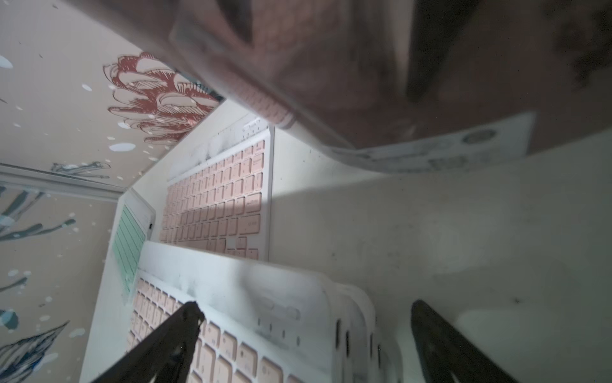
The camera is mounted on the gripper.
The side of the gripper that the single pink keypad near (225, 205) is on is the left.
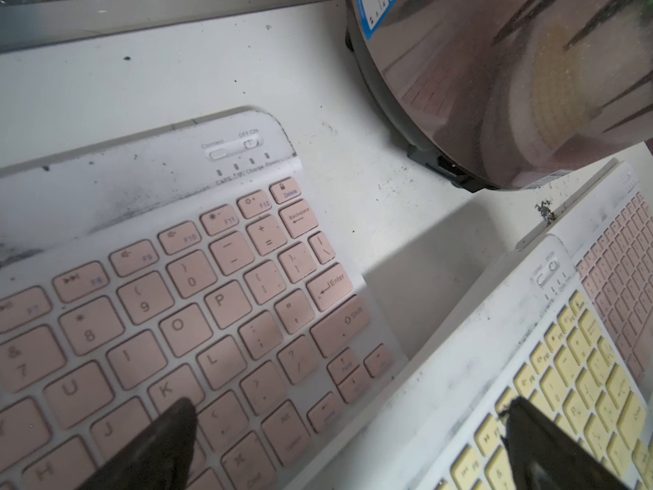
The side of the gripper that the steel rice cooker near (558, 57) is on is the right.
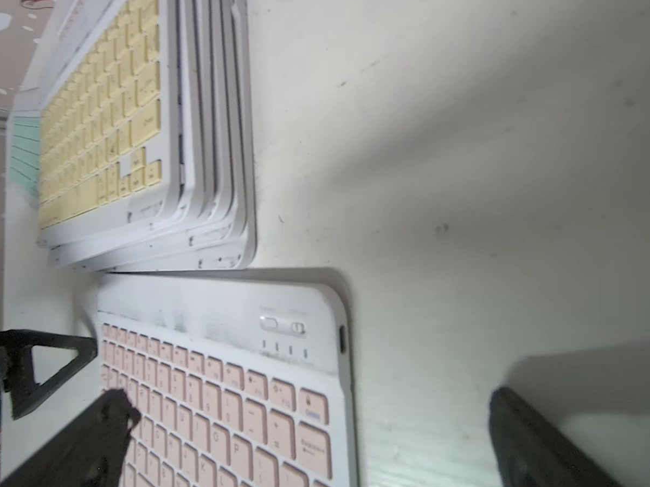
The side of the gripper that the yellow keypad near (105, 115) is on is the left.
